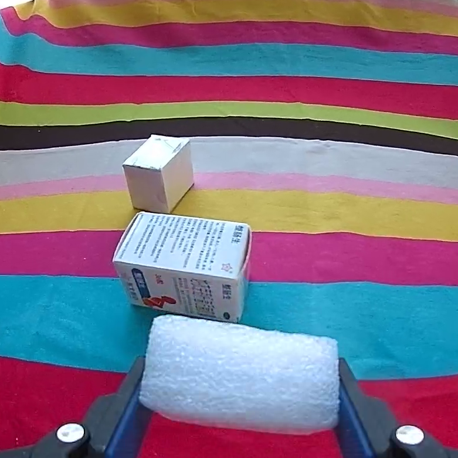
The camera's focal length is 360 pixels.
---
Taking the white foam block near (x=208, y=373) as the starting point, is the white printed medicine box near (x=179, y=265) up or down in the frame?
Up
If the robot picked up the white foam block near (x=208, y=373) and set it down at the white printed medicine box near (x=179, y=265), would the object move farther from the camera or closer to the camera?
Farther
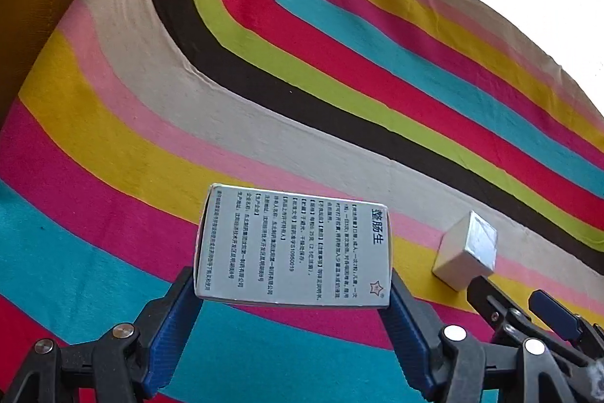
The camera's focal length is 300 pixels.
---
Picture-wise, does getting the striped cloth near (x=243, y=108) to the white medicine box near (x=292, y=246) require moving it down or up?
Down
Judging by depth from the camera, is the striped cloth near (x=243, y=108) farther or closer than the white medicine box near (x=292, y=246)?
Farther
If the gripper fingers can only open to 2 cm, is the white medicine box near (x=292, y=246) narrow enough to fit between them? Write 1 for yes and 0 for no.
0
